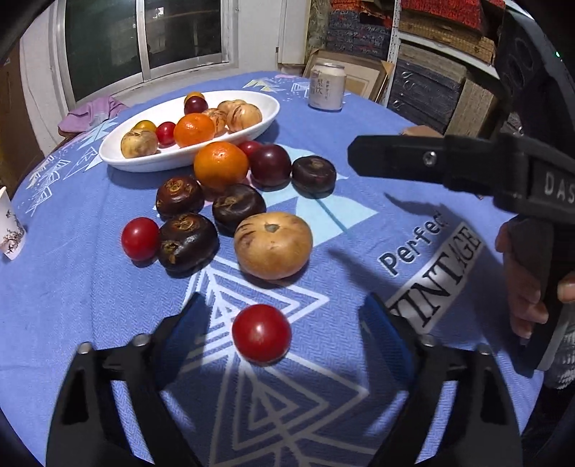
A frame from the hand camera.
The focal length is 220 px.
> Tell me if the tan fruit is wider than 20 mm.
Yes
> What's the distance between the tan fruit located at column 272, row 244 and the small red tomato located at column 260, row 333, in mm?
Roughly 46 mm.
> Who's closer to the camera, the tan fruit or the small red tomato?
The small red tomato, it seems.
